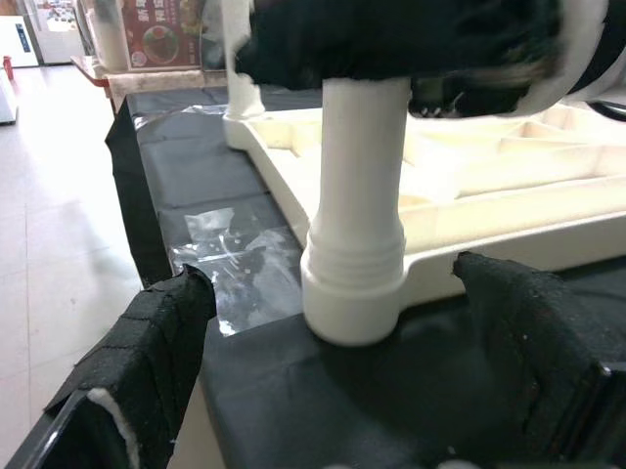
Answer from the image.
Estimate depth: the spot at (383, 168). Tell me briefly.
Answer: Looking through the camera, the spot at (383, 168) is about 168 millimetres away.
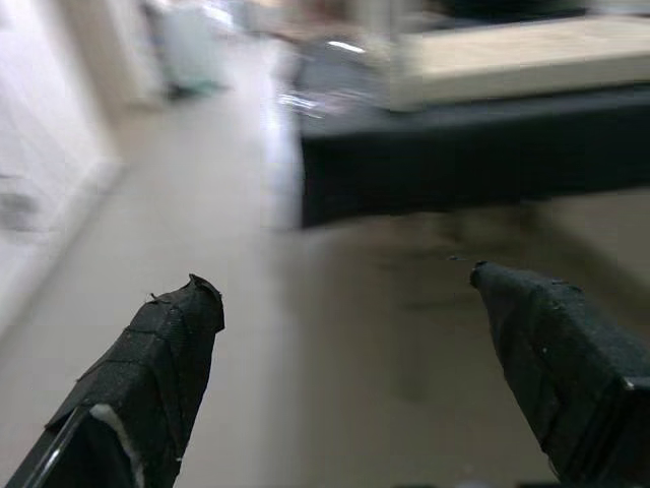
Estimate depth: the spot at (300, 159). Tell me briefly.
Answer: Looking through the camera, the spot at (300, 159) is about 493 millimetres away.
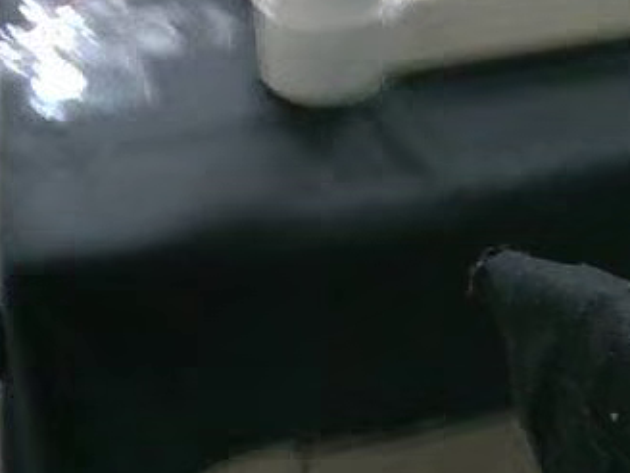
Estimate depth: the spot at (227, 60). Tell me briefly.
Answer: Looking through the camera, the spot at (227, 60) is about 346 millimetres away.
